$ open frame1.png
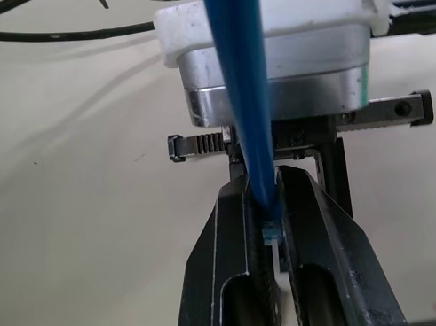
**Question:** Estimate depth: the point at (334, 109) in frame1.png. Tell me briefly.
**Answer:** Close to 0.081 m.

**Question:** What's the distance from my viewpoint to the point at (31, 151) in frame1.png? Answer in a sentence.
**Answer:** It's about 0.229 m away.

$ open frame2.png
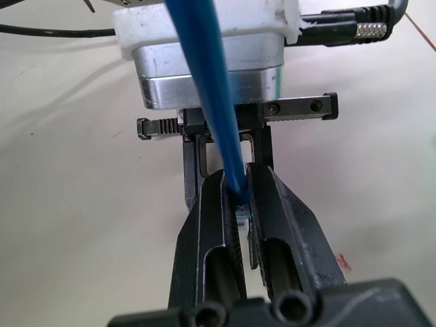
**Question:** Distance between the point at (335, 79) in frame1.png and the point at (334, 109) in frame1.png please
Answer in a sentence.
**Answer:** My estimate is 0.007 m.

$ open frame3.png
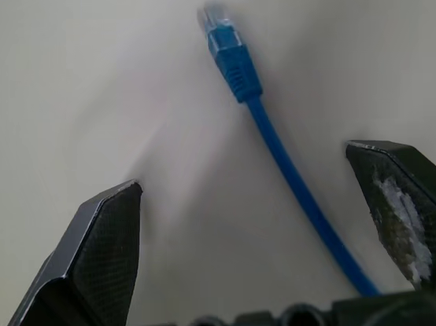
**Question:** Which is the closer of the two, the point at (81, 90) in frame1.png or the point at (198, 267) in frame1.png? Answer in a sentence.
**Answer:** The point at (198, 267) in frame1.png is nearer.

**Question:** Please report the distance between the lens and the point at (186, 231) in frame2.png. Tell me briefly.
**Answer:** Around 0.071 m.

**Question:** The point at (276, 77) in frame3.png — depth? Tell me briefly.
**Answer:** 0.107 m from the camera.

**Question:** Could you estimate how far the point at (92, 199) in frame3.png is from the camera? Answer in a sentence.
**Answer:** The depth is 0.079 m.

